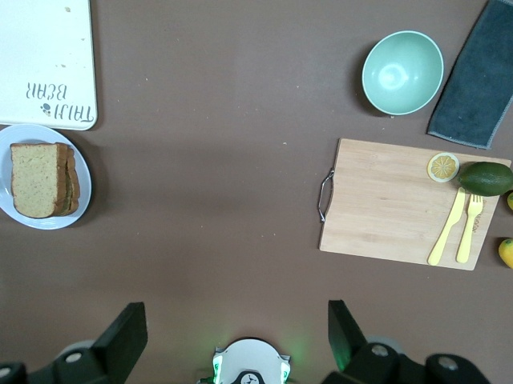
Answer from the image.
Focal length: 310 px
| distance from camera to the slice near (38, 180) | 0.582 m |
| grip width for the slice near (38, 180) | 0.108 m |
